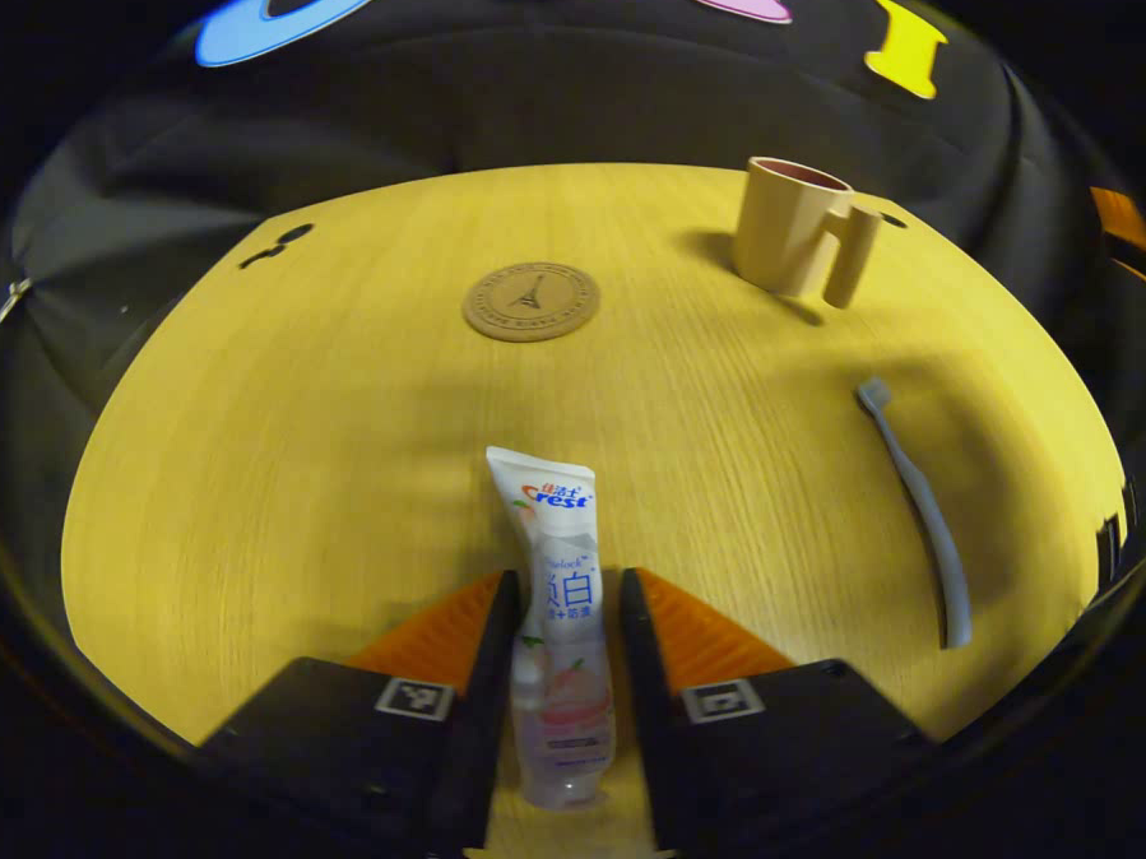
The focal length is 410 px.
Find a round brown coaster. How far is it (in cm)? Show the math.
Location: (530, 302)
Edges: (462, 307), (600, 297)
Size in pixels = sqrt((600 - 462)^2 + (307 - 297)^2) = 138 px
Actual size ≈ 8.9 cm
Distance from the camera = focal length * actual size / size in pixels = 410 * 8.9 / 138 = 26.4 cm
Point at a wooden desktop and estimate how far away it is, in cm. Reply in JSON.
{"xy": [268, 453], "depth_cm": 17.8}
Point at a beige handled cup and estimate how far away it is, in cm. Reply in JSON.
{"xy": [785, 228], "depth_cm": 21.7}
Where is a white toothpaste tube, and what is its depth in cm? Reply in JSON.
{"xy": [556, 541], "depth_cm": 13.3}
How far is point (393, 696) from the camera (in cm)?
5.8
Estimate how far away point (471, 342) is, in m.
0.23
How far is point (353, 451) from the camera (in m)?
0.18
